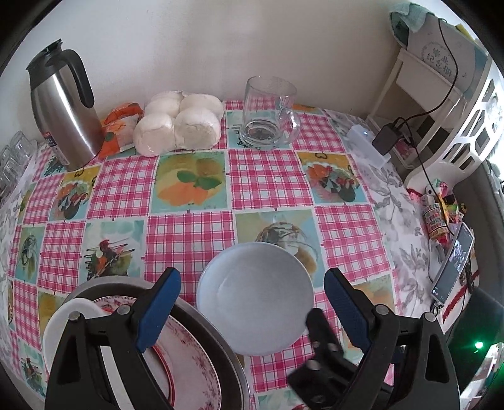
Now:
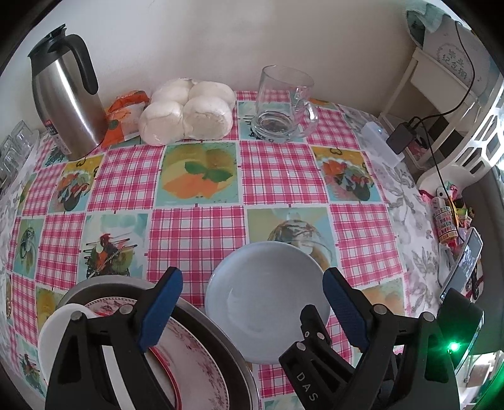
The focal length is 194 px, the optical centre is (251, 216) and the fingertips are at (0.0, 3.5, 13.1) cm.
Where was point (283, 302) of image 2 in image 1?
[270, 298]
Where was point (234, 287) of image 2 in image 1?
[223, 285]
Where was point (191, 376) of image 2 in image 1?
[185, 369]
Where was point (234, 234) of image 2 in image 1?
[223, 237]
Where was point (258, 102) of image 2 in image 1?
[244, 112]
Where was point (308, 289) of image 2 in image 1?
[294, 286]
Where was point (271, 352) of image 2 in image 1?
[260, 345]
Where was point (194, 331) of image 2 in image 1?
[188, 326]
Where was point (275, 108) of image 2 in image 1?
[262, 116]
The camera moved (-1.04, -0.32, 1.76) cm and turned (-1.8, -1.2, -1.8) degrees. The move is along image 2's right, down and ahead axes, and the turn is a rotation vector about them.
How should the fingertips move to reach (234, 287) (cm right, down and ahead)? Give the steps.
In image 1: (223, 285)
Lens distortion: small
Without the rotation = (223, 285) rotated by (1.8, 1.2, 1.8) degrees = (225, 277)
Disparity in y = 277 - 287 = -10 px
Pixels from centre = 277 - 216 = 61 px
Depth = (focal length * move down - pixels from centre * move ahead) / disparity = (194 * (-0.32) - 61 * 1.76) / (-10) = (-62.08 - 107.36) / (-10) = -169.44 / (-10) = 16.9 cm
Right of the camera ~ -1.5 cm
Down from the camera ~ 6.5 cm
Offset = (right, down, depth) - fingertips = (-1.5, 6.5, 16.9) - (0.0, 3.5, 13.1) = (-1.5, 3.0, 3.8) cm
Between the fingers? no
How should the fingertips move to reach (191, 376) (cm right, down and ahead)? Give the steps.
In image 1: (185, 369)
Lens distortion: too large to triangulate
Depth ~ 13.3 cm
Right of the camera ~ -5.7 cm
Down from the camera ~ 15.3 cm
Offset = (right, down, depth) - fingertips = (-5.7, 15.3, 13.3) - (0.0, 3.5, 13.1) = (-5.7, 11.8, 0.2) cm
Between the fingers? no
